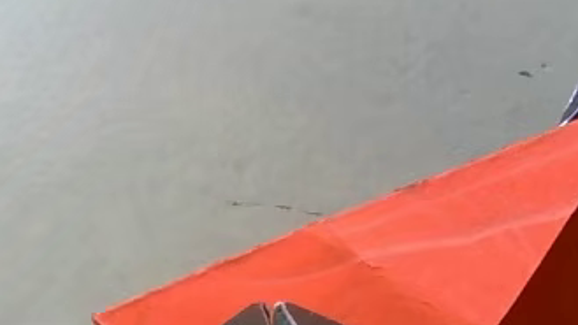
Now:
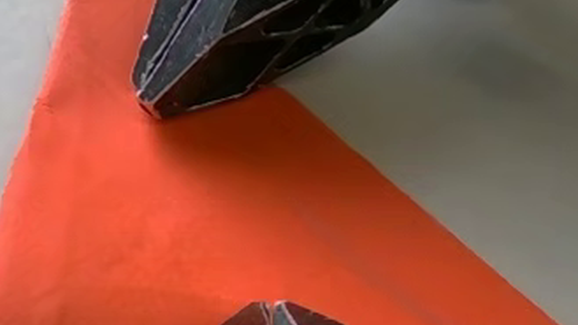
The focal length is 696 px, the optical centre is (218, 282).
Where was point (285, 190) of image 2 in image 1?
out of view
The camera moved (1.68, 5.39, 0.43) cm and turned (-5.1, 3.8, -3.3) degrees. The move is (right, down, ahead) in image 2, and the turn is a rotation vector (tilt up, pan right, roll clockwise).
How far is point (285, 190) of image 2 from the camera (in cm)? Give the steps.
In image 1: out of view, so can't triangulate
Depth by eye ~ 11.9 cm
